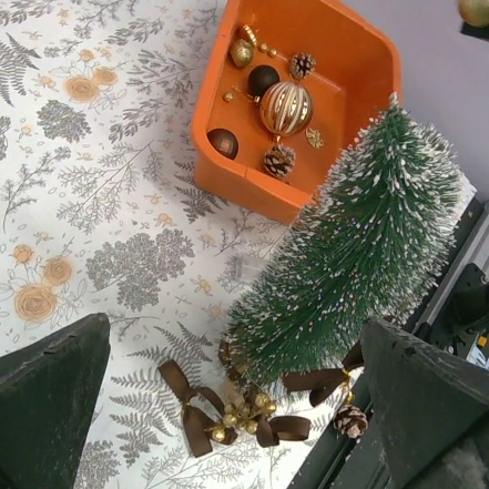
Input: When adding a border on one side to centre the frosted pine cone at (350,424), which side gets the border, left or right?
Output: right
Input: Should a gripper that must stay clear of the frosted pine cone avoid moving right from the dark ball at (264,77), as seen by the camera?
Output: yes
Input: If you scatter-plot the objects' pixel coordinates on matplotlib's default y-up axes without inverting them, which of the dark ball or the frosted pine cone is plotted lower?
Output: the dark ball
Input: In a Cartesian frame with y pointing up over the image, would subtracting the y of the dark ball from the y of the frosted pine cone give a negative or positive number?
Output: negative
